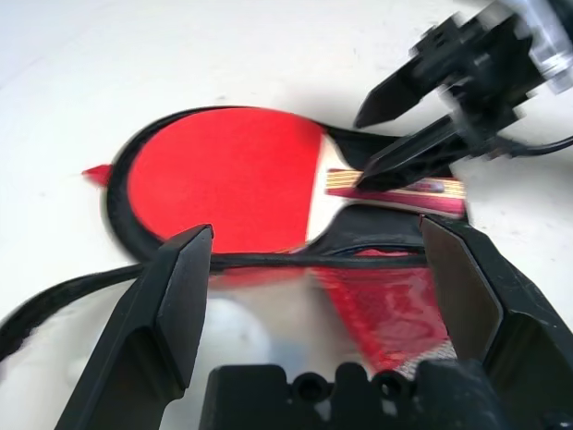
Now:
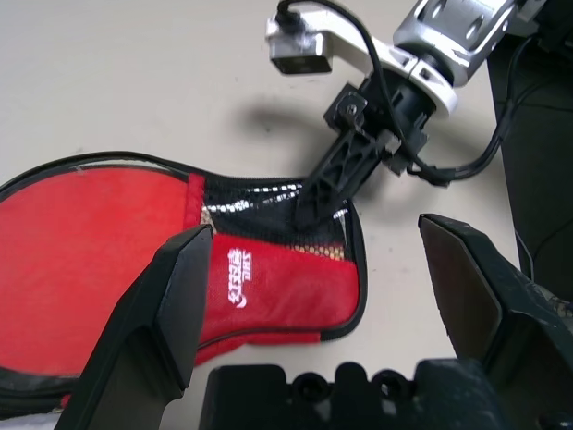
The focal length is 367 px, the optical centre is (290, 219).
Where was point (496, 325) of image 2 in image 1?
on the gripper
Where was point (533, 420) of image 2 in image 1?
on the gripper
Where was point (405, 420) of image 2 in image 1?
on the gripper
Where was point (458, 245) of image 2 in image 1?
on the gripper
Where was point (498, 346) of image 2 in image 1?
on the gripper
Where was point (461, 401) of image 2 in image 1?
on the gripper
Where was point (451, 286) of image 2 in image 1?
on the gripper
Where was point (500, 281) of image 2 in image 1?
on the gripper
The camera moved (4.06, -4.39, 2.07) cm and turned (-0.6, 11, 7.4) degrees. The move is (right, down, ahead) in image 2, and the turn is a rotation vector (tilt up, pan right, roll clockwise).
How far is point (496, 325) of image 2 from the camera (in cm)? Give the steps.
In image 1: it moves with the camera, so can't triangulate
Estimated depth ≈ 7.6 cm
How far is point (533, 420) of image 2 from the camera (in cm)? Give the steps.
In image 1: it moves with the camera, so can't triangulate
Estimated depth ≈ 7.0 cm
